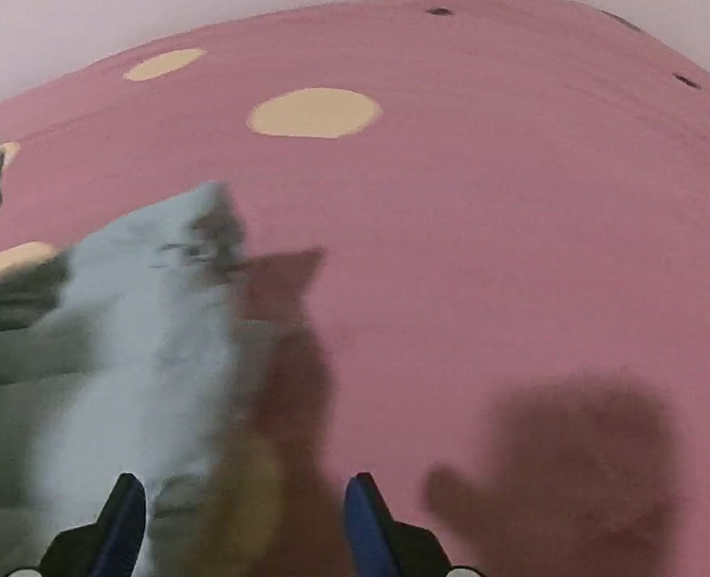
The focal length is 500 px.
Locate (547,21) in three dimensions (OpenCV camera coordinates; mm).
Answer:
(298, -391, 607)

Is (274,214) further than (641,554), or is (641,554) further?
(274,214)

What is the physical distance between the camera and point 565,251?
0.266 m

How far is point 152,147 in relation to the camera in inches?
15.71

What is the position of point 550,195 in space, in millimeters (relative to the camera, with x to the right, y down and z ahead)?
(130, -64, 305)

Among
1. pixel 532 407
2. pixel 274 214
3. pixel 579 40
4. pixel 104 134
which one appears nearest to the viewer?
pixel 532 407

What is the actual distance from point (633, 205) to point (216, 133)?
1.082 ft

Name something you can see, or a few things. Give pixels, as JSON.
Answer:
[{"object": "jacket", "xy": [135, 360]}]

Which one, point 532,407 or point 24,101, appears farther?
point 24,101

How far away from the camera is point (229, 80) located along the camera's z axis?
48.2 cm

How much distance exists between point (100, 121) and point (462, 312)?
0.442 metres

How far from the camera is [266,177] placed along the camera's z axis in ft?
1.112

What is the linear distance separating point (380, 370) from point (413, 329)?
28 mm

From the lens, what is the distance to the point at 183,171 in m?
0.362

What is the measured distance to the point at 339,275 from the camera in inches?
10.28

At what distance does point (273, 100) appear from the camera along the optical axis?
1.413 ft

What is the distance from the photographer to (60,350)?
173mm

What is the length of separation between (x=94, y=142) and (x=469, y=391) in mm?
425
